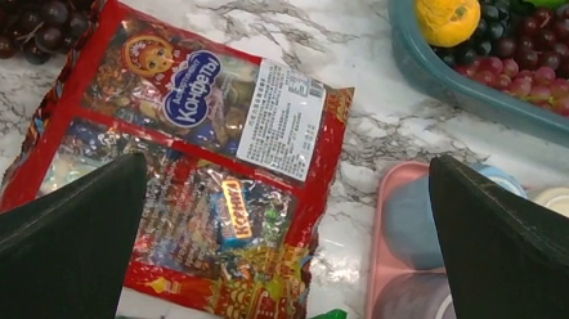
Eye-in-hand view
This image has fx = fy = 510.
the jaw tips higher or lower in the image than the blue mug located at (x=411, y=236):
higher
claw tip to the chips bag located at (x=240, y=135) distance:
25 cm
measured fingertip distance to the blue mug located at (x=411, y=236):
28 cm
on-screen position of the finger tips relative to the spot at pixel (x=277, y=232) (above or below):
above
